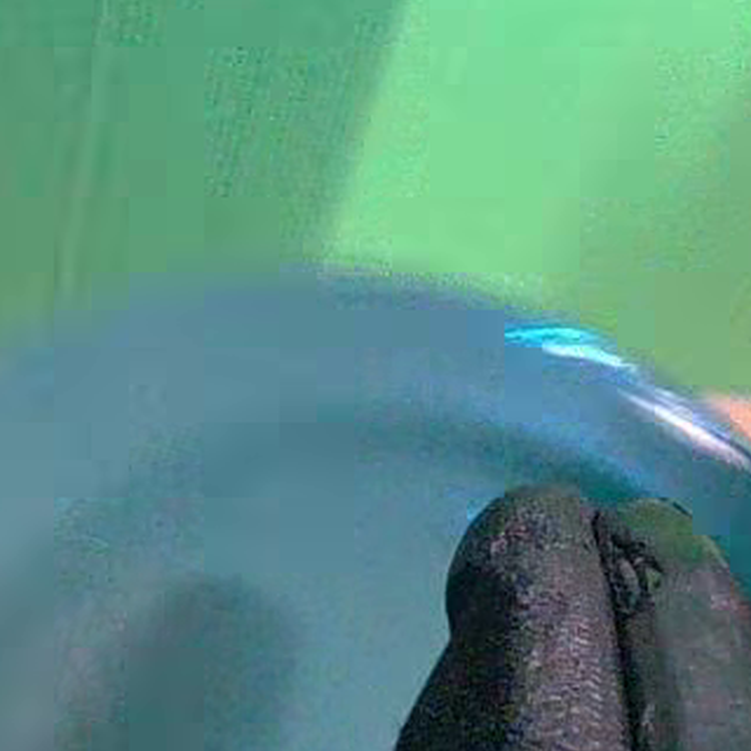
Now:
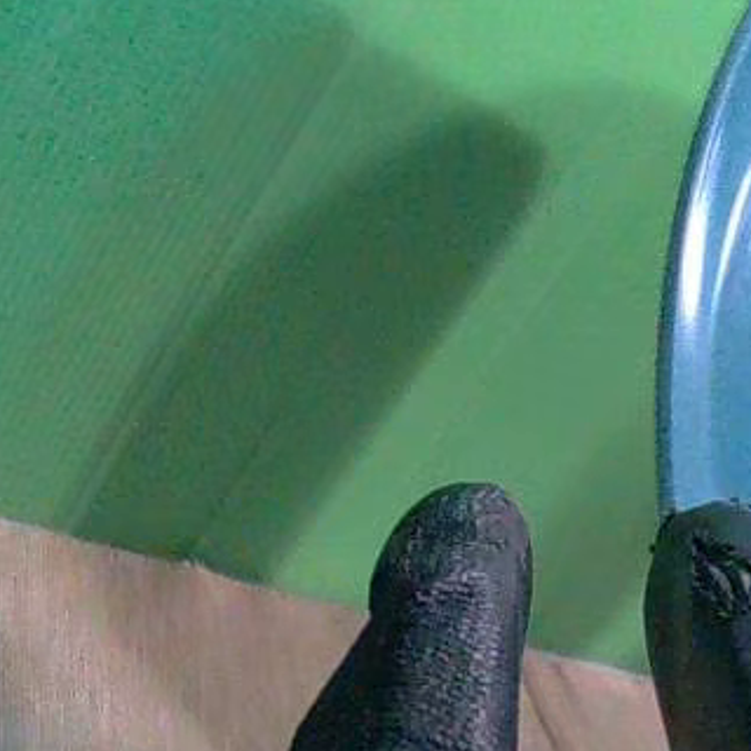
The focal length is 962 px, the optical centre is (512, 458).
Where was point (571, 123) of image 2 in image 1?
out of view
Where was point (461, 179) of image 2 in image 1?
out of view
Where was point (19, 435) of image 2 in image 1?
out of view
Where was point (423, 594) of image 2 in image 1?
on the gripper
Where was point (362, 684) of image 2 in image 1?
on the gripper
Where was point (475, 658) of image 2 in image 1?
on the gripper
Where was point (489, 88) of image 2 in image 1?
out of view
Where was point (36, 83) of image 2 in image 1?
out of view
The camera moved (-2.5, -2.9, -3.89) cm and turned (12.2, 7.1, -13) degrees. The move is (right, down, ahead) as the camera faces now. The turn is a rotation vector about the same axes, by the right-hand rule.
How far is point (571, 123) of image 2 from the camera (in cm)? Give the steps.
Same point in image 1: out of view, so can't triangulate
Depth: about 29.9 cm
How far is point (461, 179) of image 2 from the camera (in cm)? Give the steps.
Same point in image 1: out of view, so can't triangulate
Depth: about 29.5 cm
